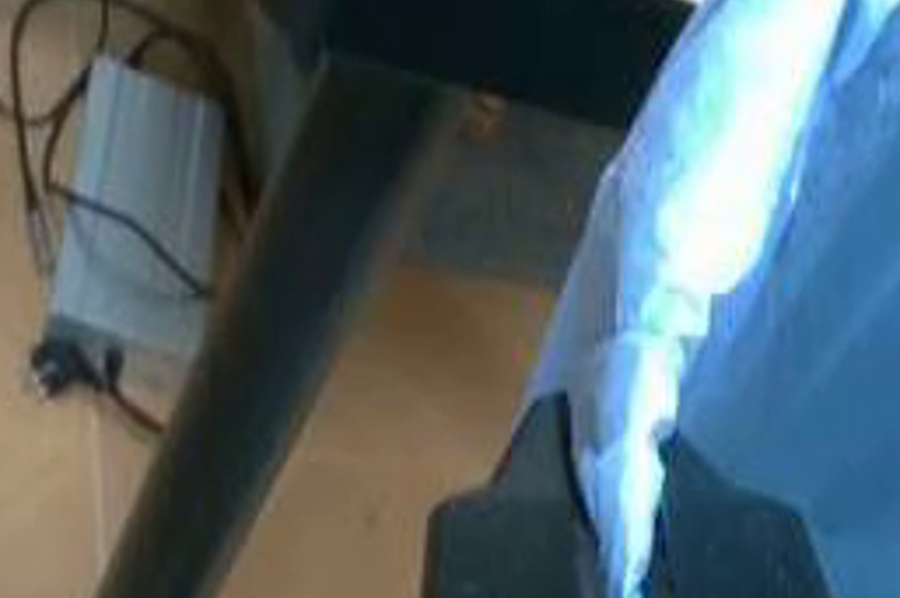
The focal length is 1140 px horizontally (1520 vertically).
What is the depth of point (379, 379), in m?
1.195
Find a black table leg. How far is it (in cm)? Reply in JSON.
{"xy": [327, 218], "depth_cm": 38.5}
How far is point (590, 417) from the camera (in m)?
0.126
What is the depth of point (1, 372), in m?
0.987
